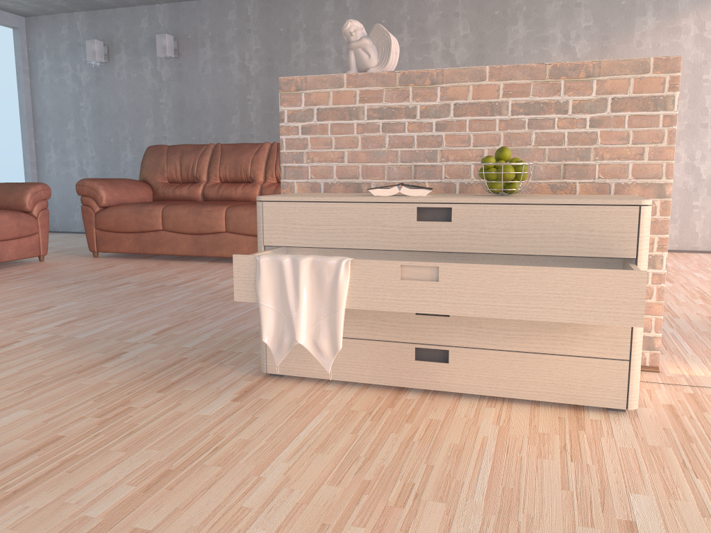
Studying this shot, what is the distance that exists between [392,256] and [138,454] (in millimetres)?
972

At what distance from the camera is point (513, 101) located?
215cm

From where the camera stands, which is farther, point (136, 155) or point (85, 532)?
point (136, 155)

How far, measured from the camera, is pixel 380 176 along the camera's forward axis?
7.64 feet

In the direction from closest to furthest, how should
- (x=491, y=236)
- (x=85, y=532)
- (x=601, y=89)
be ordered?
(x=85, y=532), (x=491, y=236), (x=601, y=89)

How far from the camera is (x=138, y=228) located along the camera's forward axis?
4.92 metres

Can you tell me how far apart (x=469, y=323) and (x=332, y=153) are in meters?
0.91

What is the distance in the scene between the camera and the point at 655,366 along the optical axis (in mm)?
2133

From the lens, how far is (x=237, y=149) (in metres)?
5.44

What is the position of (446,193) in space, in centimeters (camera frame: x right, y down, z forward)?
(32, -26, 218)

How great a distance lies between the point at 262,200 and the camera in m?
1.99

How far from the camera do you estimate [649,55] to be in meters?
5.22

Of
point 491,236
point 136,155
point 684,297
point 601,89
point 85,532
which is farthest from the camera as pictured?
point 136,155

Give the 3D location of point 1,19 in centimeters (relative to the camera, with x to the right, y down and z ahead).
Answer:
(-388, -270, 675)

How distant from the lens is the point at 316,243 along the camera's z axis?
195cm

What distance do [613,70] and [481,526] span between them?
1.55 meters

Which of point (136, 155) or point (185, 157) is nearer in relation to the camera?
point (185, 157)

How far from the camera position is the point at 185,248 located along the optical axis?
4.83 meters

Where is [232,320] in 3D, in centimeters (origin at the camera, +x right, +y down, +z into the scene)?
(-58, 26, 290)

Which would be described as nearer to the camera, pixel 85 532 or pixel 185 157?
pixel 85 532

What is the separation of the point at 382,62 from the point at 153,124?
5.06 metres

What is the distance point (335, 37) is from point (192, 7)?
1.62 m

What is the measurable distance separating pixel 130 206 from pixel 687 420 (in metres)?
4.32
